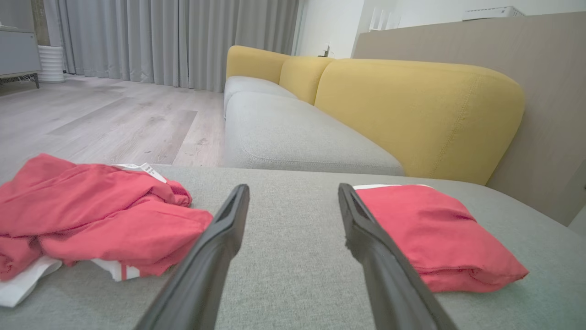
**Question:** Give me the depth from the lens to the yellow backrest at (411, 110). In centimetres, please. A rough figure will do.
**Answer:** 80

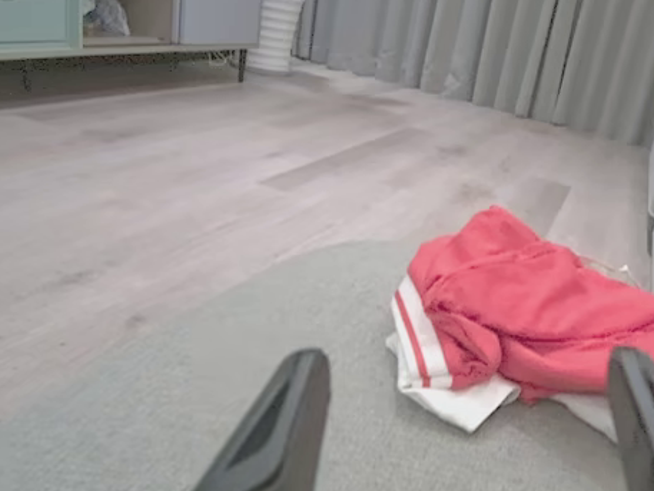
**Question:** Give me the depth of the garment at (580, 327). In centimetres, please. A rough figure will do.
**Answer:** 32

